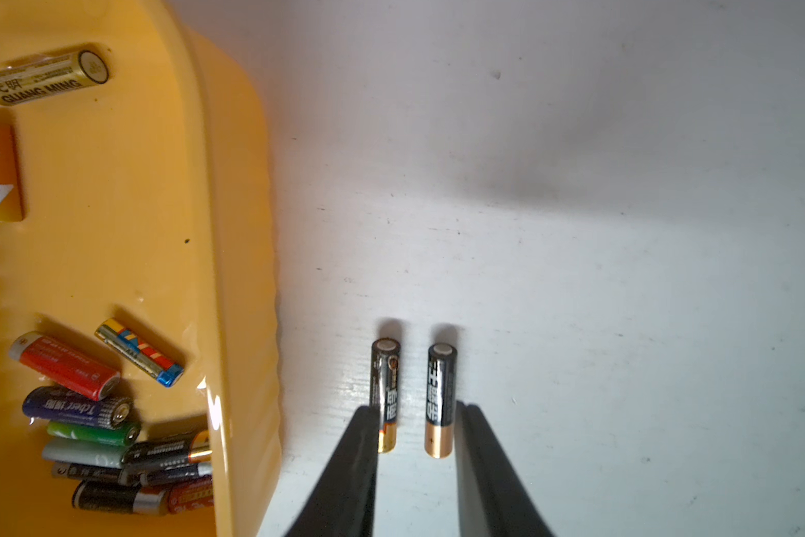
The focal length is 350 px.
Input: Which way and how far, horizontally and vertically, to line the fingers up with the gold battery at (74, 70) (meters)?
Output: Left 0.142 metres, up 0.078 metres.
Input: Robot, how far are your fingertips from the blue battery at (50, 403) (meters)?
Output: 0.195 metres.
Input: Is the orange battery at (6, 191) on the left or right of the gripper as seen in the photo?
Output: Left.
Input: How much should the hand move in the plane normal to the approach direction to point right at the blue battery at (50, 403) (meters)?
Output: Left 0.178 metres, down 0.060 metres.
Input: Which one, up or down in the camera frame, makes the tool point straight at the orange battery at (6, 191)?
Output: Up.
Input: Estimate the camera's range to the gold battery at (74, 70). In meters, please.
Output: 0.145 metres.
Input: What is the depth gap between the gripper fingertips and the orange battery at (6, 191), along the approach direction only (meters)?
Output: 0.086 metres.
